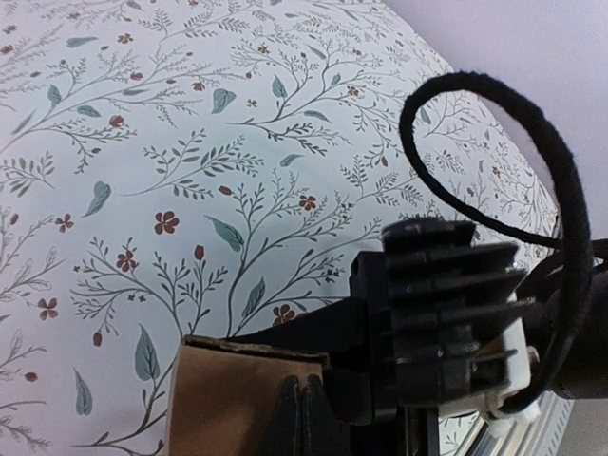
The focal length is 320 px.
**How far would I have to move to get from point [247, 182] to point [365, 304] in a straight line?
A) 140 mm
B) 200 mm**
A)

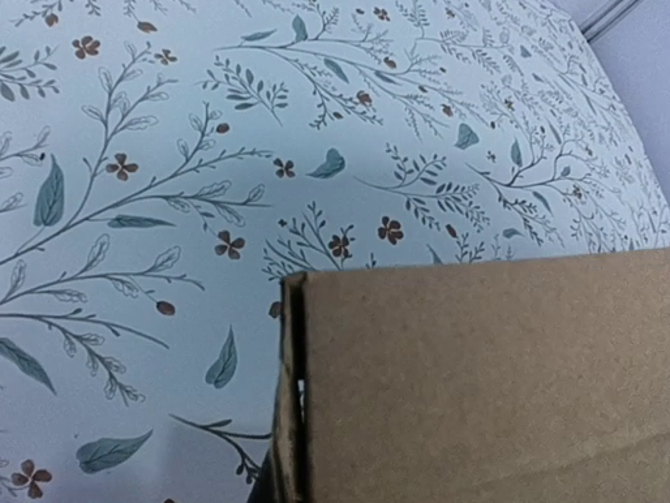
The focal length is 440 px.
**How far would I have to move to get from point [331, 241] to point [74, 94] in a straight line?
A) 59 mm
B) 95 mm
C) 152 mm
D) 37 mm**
C)

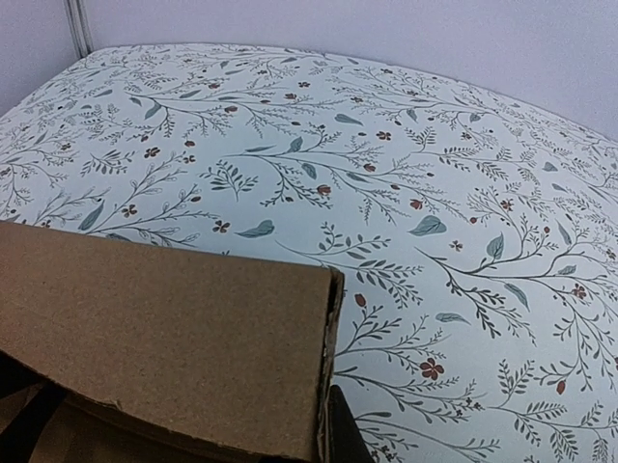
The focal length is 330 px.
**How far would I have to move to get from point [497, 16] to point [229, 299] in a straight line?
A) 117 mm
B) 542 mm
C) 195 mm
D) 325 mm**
B)

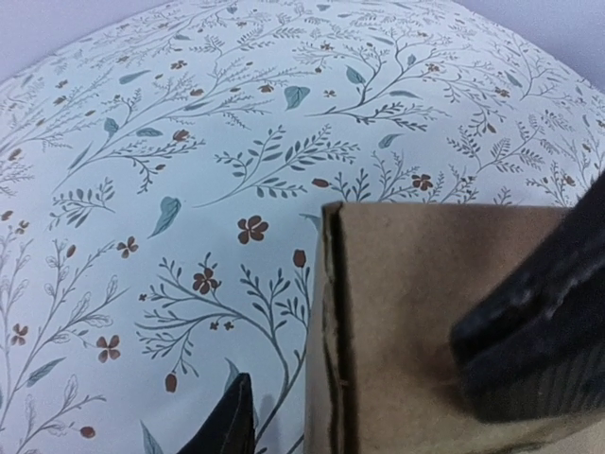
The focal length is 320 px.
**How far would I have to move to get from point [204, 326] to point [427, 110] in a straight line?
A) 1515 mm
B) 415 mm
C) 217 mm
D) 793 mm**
C)

